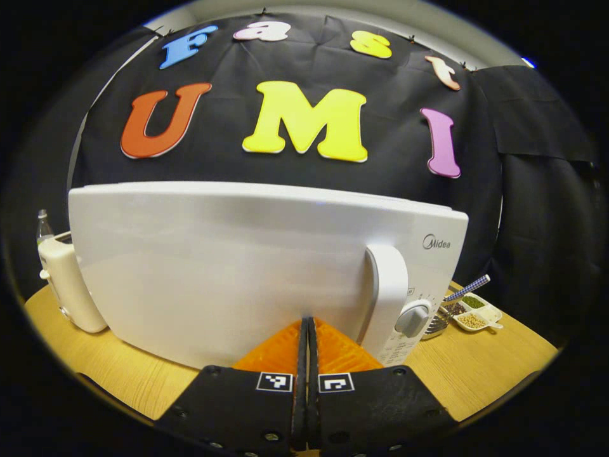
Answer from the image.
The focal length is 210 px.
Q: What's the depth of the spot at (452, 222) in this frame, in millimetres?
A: Roughly 126 millimetres
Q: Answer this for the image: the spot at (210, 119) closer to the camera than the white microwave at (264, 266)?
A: No
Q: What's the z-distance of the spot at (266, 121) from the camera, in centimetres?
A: Roughly 46.9 centimetres
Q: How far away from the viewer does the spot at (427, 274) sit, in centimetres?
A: Roughly 13.4 centimetres
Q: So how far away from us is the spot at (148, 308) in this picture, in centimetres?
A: Roughly 12.5 centimetres
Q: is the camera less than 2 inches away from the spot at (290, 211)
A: No
